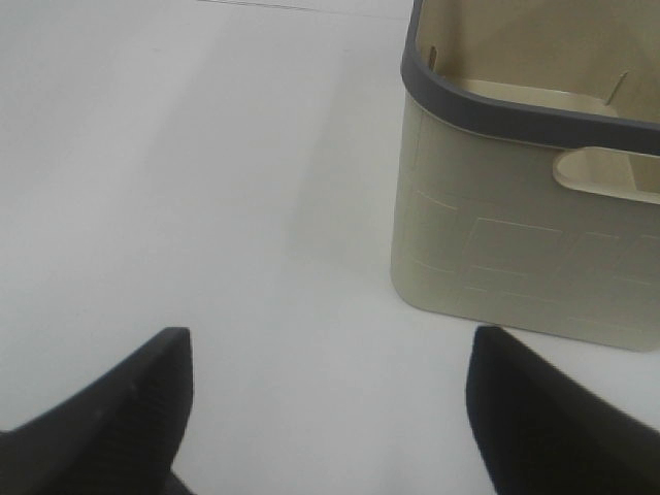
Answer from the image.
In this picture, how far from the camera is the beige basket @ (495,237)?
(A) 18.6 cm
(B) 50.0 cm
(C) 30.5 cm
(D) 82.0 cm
C
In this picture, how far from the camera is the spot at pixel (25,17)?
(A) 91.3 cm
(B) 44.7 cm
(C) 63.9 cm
C
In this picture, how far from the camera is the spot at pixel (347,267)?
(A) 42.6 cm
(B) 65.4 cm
A
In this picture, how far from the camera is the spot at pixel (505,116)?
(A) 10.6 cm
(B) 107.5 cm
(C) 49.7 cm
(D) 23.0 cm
D
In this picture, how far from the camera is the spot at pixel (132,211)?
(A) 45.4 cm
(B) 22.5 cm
A
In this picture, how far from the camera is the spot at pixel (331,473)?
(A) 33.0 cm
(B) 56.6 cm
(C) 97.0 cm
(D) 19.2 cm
A
